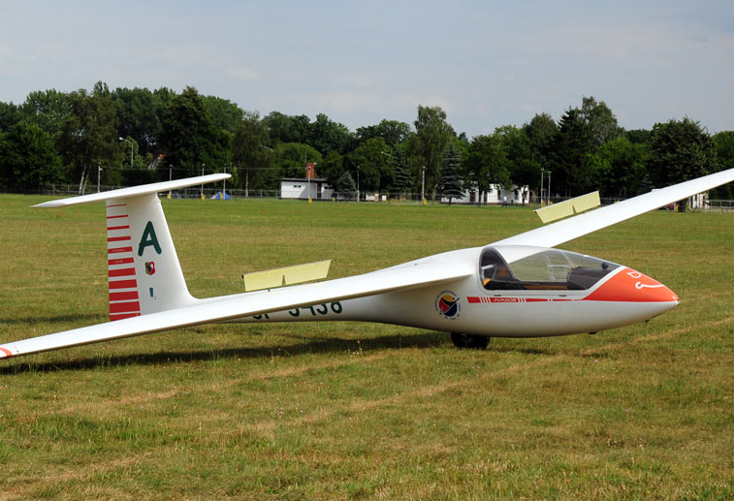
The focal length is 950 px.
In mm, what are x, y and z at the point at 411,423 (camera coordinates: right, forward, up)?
(442, 9507, -1731)

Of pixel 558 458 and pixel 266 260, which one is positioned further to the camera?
pixel 266 260

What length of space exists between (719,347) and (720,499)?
773 cm

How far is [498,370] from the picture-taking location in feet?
40.0

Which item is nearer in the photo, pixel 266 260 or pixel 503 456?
pixel 503 456

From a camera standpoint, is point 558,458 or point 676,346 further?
point 676,346

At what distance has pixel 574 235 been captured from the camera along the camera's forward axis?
54.4 feet

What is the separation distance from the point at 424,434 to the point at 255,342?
19.4 ft

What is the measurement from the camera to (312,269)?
44.8ft

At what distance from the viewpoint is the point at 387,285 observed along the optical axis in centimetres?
1276

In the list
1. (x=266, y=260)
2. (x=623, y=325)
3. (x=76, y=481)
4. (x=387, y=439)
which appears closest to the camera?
(x=76, y=481)

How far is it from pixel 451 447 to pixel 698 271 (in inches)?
780

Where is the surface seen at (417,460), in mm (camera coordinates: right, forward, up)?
(425, 8084, -1782)

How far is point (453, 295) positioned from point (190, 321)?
3.88m

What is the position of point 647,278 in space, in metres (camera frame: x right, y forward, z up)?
(3.84, 13.14, -0.38)

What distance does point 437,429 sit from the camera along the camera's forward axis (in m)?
9.27

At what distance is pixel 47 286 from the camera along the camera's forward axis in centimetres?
2090

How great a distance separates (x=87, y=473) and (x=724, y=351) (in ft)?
32.0

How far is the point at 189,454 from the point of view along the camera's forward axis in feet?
26.9

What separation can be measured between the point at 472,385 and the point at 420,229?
3814 cm

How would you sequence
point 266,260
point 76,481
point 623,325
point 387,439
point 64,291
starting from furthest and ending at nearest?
point 266,260
point 64,291
point 623,325
point 387,439
point 76,481

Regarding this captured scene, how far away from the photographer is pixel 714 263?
29.5 meters

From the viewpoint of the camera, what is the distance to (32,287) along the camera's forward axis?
20685mm
